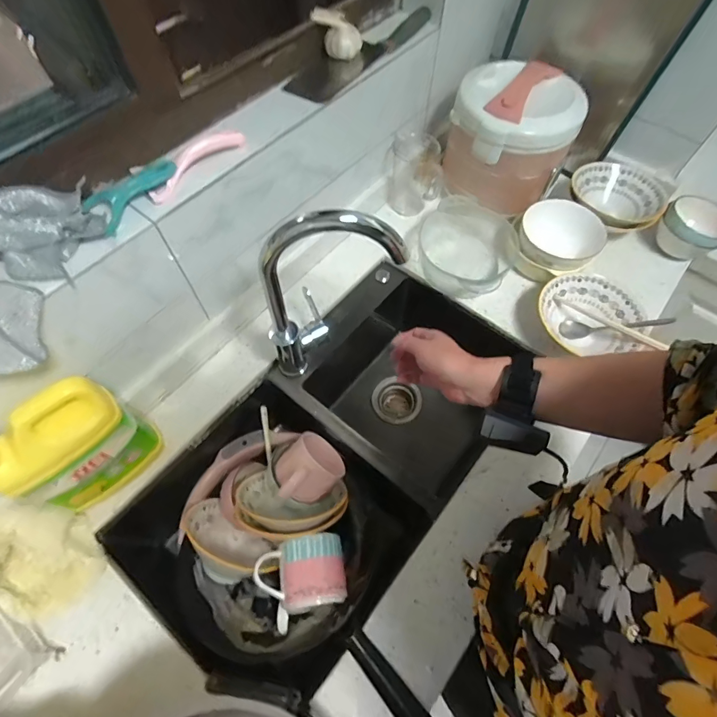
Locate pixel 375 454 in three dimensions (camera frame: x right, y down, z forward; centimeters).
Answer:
(2.7, 15.3, 65.6)

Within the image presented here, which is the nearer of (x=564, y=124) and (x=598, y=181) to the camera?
(x=564, y=124)

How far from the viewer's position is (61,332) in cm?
48.4

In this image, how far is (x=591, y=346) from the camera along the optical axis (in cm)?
72.4

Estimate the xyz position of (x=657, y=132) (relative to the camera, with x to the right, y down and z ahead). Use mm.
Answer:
(636, -481, 875)

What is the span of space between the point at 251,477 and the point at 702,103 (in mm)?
1160

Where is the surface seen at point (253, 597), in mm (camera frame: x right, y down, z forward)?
(-168, 382, 658)

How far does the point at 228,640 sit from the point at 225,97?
0.768m

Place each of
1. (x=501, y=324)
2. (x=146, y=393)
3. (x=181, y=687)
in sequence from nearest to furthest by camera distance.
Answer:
(x=181, y=687) → (x=146, y=393) → (x=501, y=324)

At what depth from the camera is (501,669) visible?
405 millimetres

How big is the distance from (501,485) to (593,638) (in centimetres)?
37.2

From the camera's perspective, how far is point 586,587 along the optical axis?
292 mm

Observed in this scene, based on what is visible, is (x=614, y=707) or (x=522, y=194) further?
(x=522, y=194)

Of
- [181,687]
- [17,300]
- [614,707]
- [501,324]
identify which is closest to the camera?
[614,707]

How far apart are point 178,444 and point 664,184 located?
106.2 cm

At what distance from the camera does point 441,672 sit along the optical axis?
1.677ft

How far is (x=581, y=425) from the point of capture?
43.2cm

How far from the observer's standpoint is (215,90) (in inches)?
22.95

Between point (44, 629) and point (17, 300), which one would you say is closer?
point (17, 300)

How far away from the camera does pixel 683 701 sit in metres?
0.194

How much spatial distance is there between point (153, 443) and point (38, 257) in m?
0.281

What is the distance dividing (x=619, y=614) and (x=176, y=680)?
52.2cm

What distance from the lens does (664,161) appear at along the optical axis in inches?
38.24
